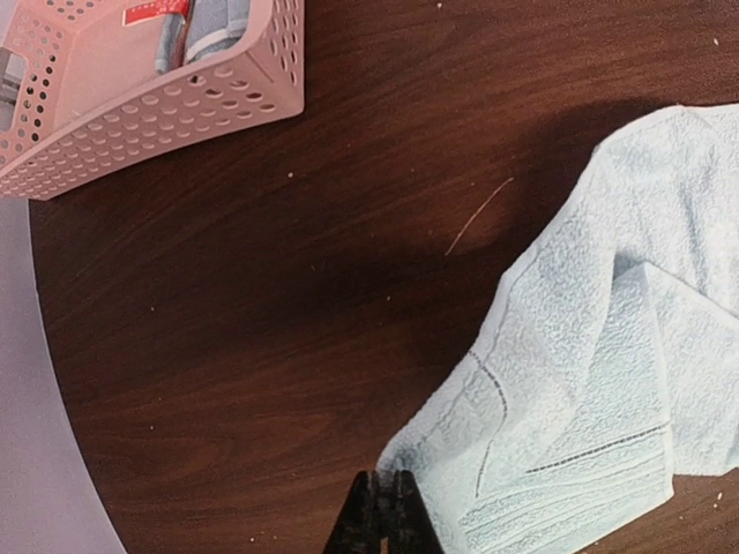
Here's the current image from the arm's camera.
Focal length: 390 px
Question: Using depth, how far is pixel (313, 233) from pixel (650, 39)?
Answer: Around 9.9 in.

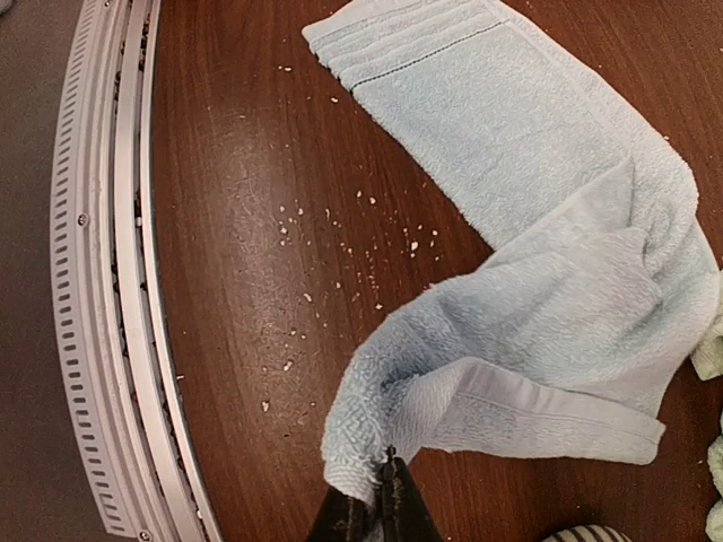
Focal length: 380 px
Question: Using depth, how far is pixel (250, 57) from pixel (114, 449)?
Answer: Around 13.5 in.

